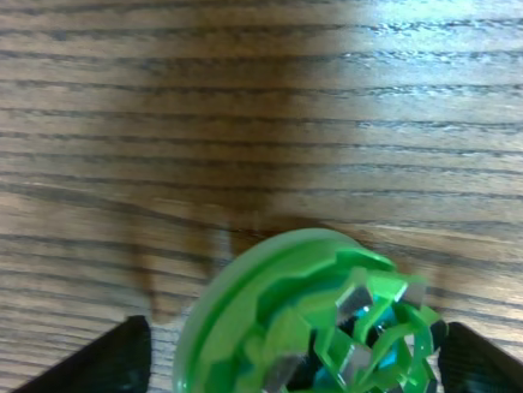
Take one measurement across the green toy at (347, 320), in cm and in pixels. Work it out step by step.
True size ≈ 5.8 cm
Edge pixels: (187, 320), (442, 320)
Size in the image = 442 − 187 = 255 px
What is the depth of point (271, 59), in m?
0.081
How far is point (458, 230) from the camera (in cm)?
9.3
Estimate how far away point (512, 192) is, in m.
0.090
